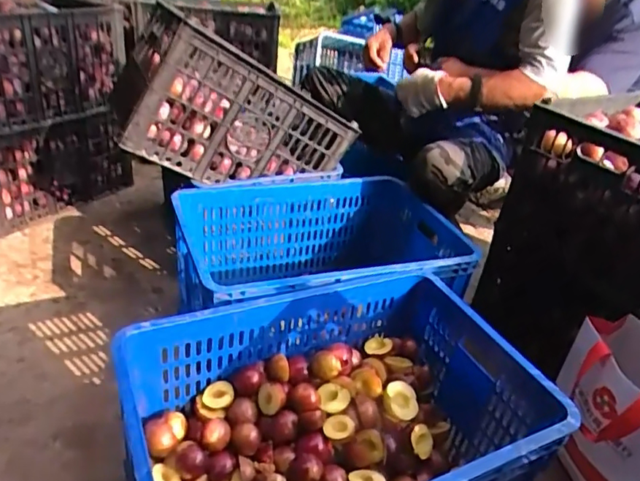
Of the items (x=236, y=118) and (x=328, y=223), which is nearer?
(x=236, y=118)

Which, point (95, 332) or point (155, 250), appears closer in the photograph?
point (95, 332)

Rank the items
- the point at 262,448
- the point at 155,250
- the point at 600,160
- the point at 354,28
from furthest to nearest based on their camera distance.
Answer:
the point at 354,28 → the point at 155,250 → the point at 600,160 → the point at 262,448

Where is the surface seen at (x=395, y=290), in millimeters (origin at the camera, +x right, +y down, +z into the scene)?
(133, 88, 896)

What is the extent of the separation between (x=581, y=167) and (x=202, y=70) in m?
0.789

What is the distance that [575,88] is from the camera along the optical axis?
45.34 inches

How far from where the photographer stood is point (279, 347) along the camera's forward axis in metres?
0.862

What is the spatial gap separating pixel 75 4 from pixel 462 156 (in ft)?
3.341

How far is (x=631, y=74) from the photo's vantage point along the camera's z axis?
51.17 inches

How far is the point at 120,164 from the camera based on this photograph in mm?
1580

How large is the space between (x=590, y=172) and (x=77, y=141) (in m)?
1.262

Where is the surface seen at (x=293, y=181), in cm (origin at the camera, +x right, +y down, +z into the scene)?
(-6.0, -13.4, 116.3)

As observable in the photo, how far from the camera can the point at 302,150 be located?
1200mm

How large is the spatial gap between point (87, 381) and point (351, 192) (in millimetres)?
689

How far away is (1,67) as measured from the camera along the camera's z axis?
1142 millimetres

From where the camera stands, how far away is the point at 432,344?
91.5cm

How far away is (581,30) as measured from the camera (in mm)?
1119

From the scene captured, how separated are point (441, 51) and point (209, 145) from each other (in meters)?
0.736

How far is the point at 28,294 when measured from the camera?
1.164 metres

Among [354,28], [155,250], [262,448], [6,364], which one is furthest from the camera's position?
[354,28]

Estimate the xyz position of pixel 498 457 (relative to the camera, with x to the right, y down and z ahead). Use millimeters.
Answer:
(207, 252, 590)

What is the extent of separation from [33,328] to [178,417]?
517mm
